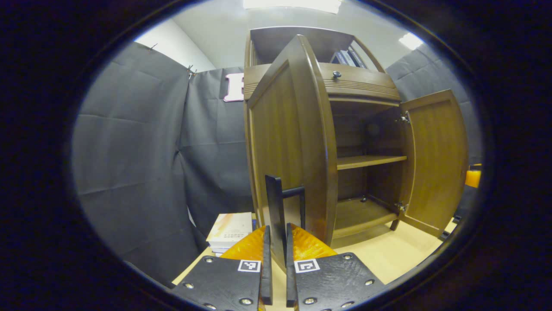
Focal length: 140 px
Could you figure out which of point column 326, row 113 and point column 174, row 120 is farther away?
point column 174, row 120
Could you figure out which of point column 241, row 103 and point column 357, row 214 is farther away?
point column 241, row 103
Could you figure out which of point column 341, row 249 and point column 223, row 134 is farther away?
point column 223, row 134
Check whether the distance from the camera to point column 385, row 139 is below 30 centimetres. Reply YES or NO.
NO
So how far is point column 341, row 249 from point column 223, row 134? Answer in cm.
105.7 centimetres
